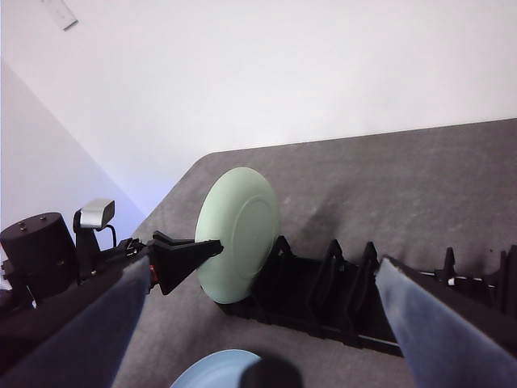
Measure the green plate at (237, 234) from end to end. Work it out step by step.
Physical span ≈ 17.8 cm
Opposite edges: (204, 291), (262, 175)
Apparent span = √((262 - 204)² + (291 - 175)²) = 130 px
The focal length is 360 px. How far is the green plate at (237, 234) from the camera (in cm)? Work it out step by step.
Distance from the camera = focal length · physical span / apparent span = 360 · 17.8 / 130 = 49.3 cm
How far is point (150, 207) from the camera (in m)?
1.559
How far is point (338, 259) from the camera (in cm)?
53.5
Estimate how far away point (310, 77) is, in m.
0.771
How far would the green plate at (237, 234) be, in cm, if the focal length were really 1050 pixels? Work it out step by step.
Distance from the camera = focal length · physical span / apparent span = 1050 · 17.8 / 130 = 143.8 cm
